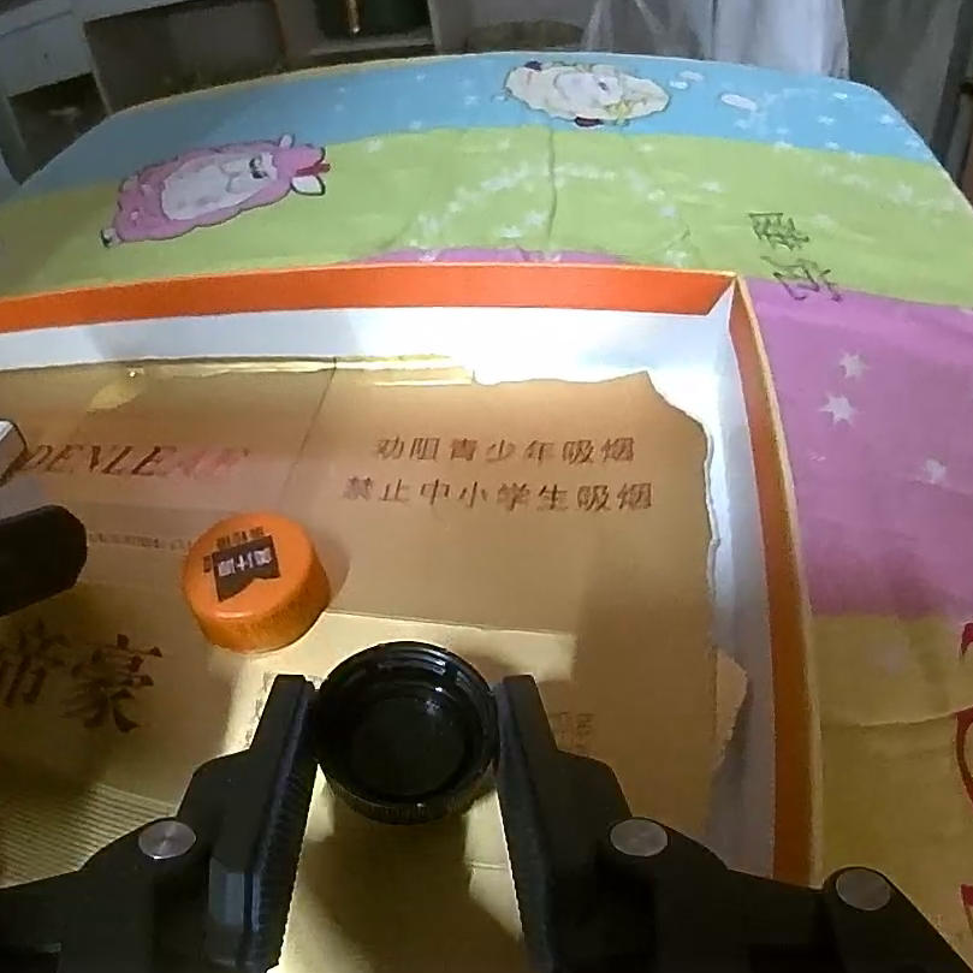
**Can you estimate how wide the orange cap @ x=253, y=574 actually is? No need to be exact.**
3 centimeters

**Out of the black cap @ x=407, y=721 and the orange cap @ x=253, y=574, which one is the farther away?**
It would be the orange cap.

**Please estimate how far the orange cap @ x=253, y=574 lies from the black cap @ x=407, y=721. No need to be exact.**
Around 5 centimeters, point to point.

